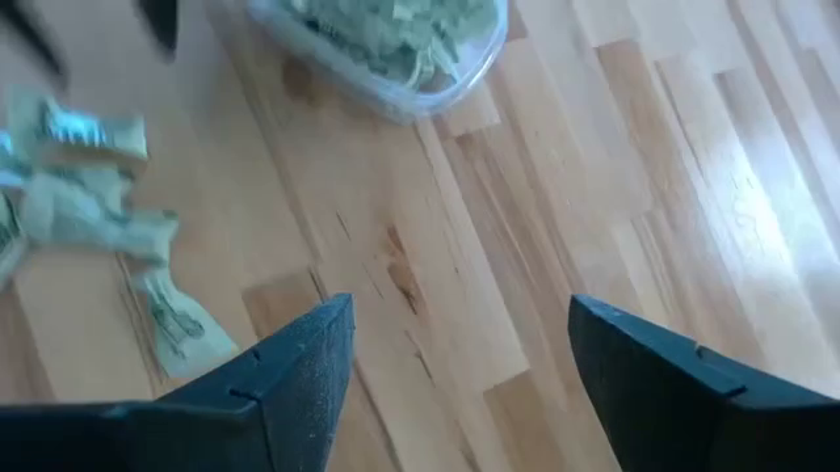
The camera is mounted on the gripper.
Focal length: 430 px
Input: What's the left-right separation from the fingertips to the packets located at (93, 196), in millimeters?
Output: 169 mm to the left.
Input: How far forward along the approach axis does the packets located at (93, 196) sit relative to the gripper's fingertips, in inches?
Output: Roughly 3.9 in ahead of the tips.
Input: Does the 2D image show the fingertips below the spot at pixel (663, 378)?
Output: No.
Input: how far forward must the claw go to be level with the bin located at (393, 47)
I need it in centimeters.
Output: Looks like 15.4 cm.
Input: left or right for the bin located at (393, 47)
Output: Left, I think.
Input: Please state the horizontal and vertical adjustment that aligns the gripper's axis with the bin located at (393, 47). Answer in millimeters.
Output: The gripper should go 28 mm to the left and 71 mm up.
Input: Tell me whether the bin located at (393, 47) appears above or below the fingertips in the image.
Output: In the image, the bin located at (393, 47) is above the fingertips.
